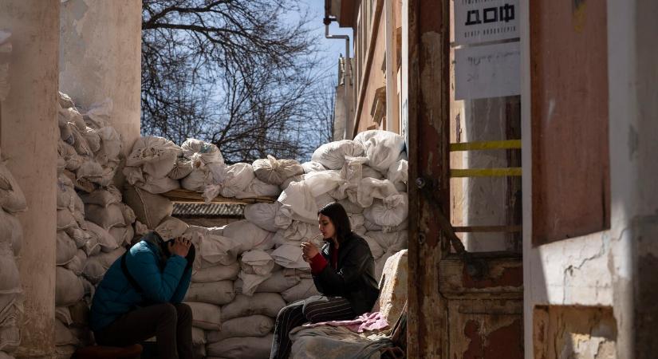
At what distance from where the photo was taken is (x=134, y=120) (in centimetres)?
850

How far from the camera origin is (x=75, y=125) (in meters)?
7.10

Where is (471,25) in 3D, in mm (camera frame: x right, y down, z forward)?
(548, -589, 3891)

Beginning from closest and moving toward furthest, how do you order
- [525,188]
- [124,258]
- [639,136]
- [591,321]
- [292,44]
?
1. [639,136]
2. [591,321]
3. [525,188]
4. [124,258]
5. [292,44]

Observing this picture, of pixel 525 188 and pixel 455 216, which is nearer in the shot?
pixel 525 188

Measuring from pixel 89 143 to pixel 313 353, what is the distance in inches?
124

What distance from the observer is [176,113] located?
1741cm

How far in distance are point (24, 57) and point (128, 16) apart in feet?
9.20

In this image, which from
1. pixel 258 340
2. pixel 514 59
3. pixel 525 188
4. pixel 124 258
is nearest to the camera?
pixel 525 188

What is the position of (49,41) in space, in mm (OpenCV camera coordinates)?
(-1684, -835, 6113)

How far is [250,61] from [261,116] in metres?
1.71

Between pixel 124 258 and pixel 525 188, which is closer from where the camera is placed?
pixel 525 188

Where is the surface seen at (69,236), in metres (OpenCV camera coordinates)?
(-1.74, 0.38, 6.80)

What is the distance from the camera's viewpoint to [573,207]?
241 centimetres

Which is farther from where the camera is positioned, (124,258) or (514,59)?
(124,258)

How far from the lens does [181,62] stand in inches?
668

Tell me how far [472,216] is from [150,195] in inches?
176

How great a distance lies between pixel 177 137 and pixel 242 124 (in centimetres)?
163

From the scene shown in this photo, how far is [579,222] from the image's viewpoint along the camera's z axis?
2.36m

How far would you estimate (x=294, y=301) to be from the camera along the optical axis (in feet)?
26.1

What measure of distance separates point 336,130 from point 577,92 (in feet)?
86.1

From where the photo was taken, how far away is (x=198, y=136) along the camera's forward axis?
1838 cm

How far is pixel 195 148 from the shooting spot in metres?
8.30
